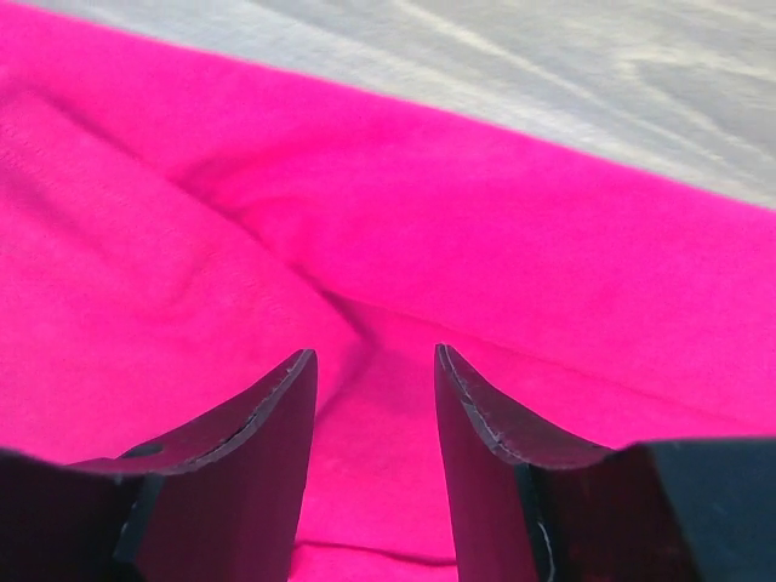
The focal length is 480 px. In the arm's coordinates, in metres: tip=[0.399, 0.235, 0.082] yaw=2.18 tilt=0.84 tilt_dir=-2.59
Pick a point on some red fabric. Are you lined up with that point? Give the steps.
Red fabric: at (214, 215)
Going straight down, the gripper lands at: (371, 339)
Offset right in the picture ≈ -0.055 m
Offset up in the picture ≈ 0.048 m
Picture right, in the arm's axes = (cos(yaw), sin(yaw)) = (cos(2.18), sin(2.18)) = (-0.572, 0.820)
Picture up, in the arm's axes = (-sin(yaw), cos(yaw)) = (-0.820, -0.572)
Move = offset right · picture right + offset up · picture up = -0.055 · (-0.572, 0.820) + 0.048 · (-0.820, -0.572) = (-0.008, -0.073) m
Goal = tip + move = (0.399, 0.235) + (-0.008, -0.073) = (0.391, 0.162) m
Distance to move = √((-0.008)² + (-0.073)²) = 0.073 m
Lined up (within 0.02 m)? 0.073 ≥ 0.02, so no
